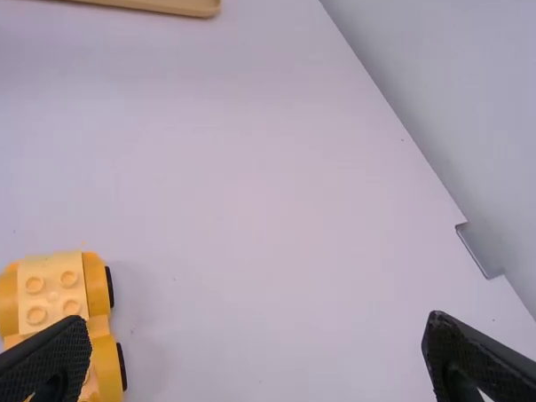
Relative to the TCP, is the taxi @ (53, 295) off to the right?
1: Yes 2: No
2
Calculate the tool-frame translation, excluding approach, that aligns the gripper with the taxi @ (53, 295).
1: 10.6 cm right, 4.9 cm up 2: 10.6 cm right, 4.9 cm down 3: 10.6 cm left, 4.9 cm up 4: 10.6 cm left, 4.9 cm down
4
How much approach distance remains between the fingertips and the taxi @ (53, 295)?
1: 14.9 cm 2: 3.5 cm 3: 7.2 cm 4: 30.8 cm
3
